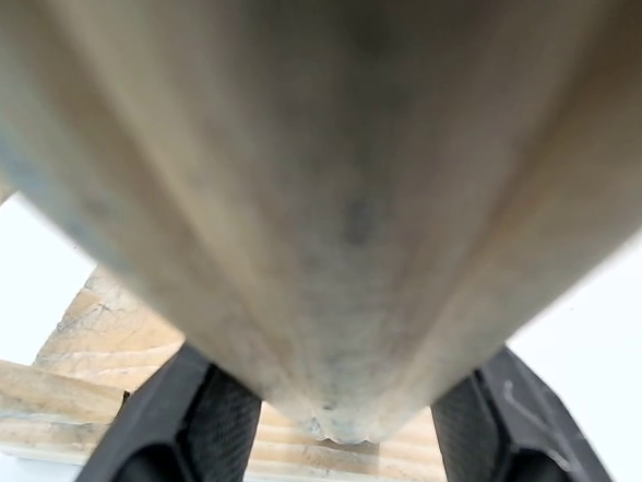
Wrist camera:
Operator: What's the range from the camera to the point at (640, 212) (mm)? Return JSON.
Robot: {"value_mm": 52}
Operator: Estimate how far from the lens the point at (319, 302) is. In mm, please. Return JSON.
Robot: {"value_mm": 70}
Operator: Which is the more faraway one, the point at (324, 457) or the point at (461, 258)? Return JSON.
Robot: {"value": "point at (324, 457)"}
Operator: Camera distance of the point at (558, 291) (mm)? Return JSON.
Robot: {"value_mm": 62}
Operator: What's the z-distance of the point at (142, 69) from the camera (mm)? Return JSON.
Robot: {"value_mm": 48}
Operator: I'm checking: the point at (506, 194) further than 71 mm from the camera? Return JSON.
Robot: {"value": false}
